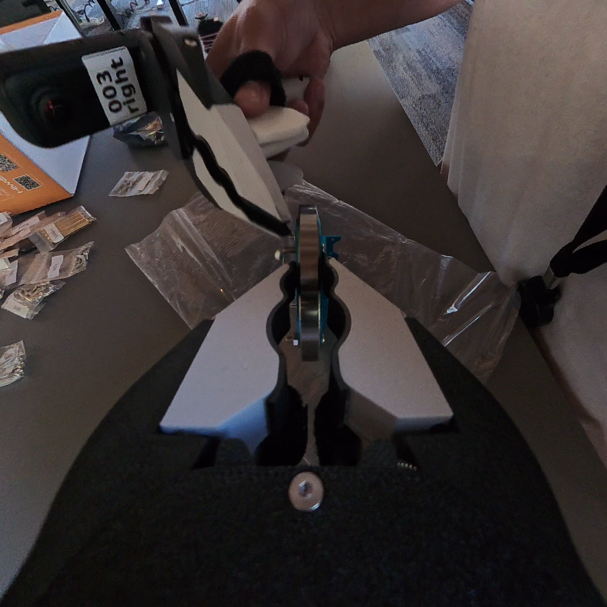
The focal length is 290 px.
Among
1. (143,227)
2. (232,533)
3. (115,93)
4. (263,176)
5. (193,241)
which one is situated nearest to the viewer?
(232,533)

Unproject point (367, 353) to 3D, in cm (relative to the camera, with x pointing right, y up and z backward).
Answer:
(1.8, -1.4, -8.2)

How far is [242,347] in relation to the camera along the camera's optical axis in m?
0.085

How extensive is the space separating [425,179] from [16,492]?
393 mm

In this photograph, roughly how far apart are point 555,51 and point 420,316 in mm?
154

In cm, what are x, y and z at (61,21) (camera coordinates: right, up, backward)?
(-35.3, 41.4, -41.5)

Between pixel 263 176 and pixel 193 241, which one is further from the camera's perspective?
pixel 193 241

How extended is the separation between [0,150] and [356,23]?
1.156 ft

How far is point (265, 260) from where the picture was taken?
25.3 cm

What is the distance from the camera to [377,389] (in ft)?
0.238

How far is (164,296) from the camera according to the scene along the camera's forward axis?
0.835 feet

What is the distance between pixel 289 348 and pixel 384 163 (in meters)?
0.209

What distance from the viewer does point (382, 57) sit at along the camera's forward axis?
1.784 metres

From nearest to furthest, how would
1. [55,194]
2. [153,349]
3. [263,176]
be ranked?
[263,176] < [153,349] < [55,194]

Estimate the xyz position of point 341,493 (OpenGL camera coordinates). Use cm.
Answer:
(0.7, -3.2, -5.1)

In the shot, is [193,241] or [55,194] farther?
[55,194]

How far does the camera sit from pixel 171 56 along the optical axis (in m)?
0.150

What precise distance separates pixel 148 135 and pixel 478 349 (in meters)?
0.417

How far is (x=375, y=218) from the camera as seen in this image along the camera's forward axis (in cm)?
25.3

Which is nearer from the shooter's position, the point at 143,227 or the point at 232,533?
the point at 232,533

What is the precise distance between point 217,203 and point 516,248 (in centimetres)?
20.1

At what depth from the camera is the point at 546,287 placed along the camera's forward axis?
175 mm

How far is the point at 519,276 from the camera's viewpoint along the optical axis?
0.635 feet
